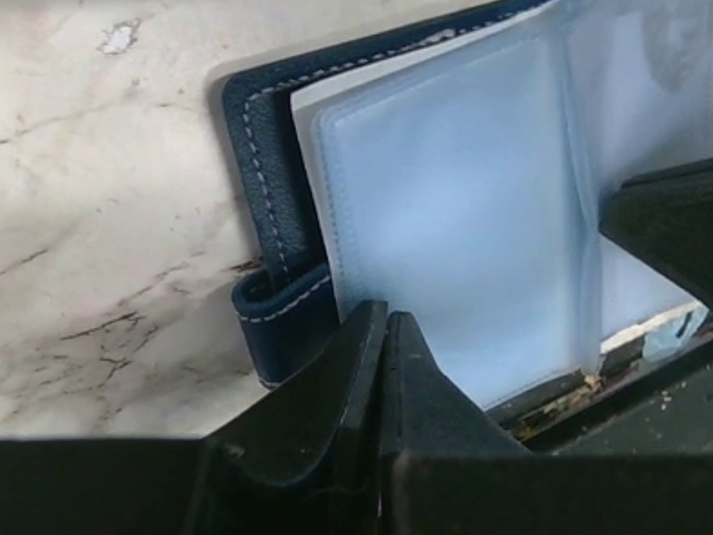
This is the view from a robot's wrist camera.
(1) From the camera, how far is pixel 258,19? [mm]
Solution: Pixel 258,19 sits about 124 mm away.
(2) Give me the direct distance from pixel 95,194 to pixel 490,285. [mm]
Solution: About 88 mm apart.
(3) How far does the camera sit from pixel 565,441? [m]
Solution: The camera is 0.224 m from pixel 565,441.
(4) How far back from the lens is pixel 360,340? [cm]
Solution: I'd say 12.3 cm.
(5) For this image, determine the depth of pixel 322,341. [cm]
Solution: It's roughly 14.9 cm from the lens.
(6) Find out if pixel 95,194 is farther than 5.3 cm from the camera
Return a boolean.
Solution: true
